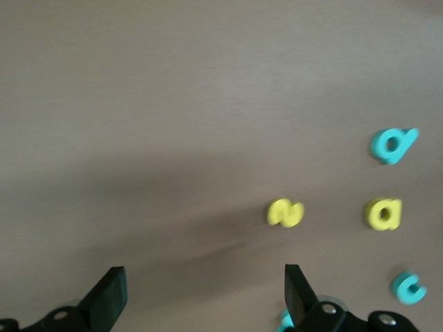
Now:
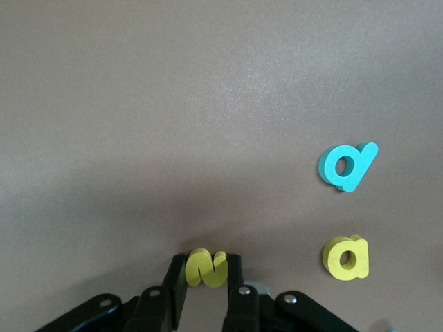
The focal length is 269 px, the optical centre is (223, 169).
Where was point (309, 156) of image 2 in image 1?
[366, 134]
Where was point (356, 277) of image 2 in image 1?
[389, 228]
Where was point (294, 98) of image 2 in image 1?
[360, 89]
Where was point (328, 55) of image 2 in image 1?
[389, 58]
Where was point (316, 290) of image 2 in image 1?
[358, 236]
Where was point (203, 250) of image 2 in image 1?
[285, 199]
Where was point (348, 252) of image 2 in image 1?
[385, 209]
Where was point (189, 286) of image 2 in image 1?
[266, 226]
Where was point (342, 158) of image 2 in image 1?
[391, 138]
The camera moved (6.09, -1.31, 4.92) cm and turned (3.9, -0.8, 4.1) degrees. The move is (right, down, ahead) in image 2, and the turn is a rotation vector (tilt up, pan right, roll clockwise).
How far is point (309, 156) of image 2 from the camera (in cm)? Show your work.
In image 1: (366, 134)
Lens distortion: small
Corrected for the turn = (366, 134) rotated by (-3.9, 0.8, -4.1) degrees = (367, 142)
Disparity in x = 367 - 309 = 58 px
Pixels from centre = 367 - 223 = 144 px
Depth = (focal length * move right - pixels from centre * move ahead) / disparity = (269 * 6.09 - 144 * 4.92) / 58 = (1638.21 - 708.48) / 58 = 929.73 / 58 = 16.0 cm
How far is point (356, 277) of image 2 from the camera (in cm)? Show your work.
In image 1: (389, 228)
Lens distortion: small
Corrected for the turn = (389, 228) rotated by (-3.9, 0.8, -4.1) degrees = (402, 236)
Disparity in x = 402 - 356 = 46 px
Pixels from centre = 402 - 223 = 179 px
Depth = (focal length * move right - pixels from centre * move ahead) / disparity = (269 * 6.09 - 179 * 4.92) / 46 = (1638.21 - 880.68) / 46 = 757.53 / 46 = 16.5 cm
